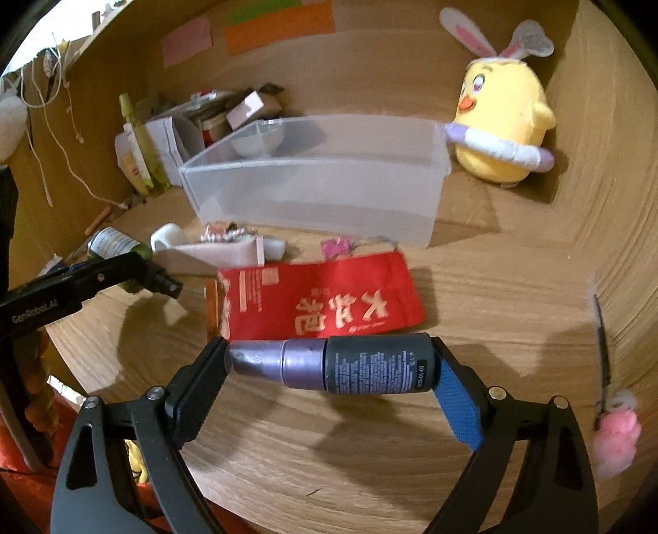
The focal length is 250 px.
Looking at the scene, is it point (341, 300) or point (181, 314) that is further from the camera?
point (181, 314)

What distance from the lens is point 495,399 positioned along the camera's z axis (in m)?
0.060

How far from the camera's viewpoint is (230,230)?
24.8 centimetres

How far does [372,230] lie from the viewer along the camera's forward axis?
0.689 feet

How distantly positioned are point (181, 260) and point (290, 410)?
0.517 ft

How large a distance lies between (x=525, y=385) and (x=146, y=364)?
10.54 inches

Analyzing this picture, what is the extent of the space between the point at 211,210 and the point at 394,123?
240mm

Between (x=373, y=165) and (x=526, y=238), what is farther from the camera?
(x=526, y=238)

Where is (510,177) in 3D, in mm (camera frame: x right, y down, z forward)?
(225, -115, 230)

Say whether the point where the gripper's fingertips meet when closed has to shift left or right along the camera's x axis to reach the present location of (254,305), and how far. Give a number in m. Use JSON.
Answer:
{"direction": "left", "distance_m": 0.042}

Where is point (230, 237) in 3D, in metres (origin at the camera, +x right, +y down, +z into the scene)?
(-0.090, -0.034, 0.229)

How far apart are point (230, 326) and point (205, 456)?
0.084 m

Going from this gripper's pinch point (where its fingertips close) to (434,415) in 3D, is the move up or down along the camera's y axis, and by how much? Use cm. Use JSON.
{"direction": "down", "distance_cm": 4.1}

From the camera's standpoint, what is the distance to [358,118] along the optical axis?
27.2 cm

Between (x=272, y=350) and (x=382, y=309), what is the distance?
0.075 meters

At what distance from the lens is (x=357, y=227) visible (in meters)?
0.213

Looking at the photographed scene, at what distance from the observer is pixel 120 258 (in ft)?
0.438

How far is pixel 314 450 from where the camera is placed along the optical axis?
0.109 m

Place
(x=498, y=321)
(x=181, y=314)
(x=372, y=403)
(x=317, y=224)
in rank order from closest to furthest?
1. (x=372, y=403)
2. (x=498, y=321)
3. (x=181, y=314)
4. (x=317, y=224)

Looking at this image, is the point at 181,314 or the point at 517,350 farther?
the point at 181,314

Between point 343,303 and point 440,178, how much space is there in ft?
0.348

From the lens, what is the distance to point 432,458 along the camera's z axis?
96 millimetres

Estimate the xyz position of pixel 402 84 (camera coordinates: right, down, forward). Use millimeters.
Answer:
(125, -302, 312)

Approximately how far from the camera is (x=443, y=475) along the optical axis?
0.287 ft

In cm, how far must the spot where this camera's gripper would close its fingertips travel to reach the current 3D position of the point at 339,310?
2.7

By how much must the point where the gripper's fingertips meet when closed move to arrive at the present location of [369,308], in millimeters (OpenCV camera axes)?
(26, -15, 21)

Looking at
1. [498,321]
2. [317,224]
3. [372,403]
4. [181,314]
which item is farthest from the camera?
[317,224]
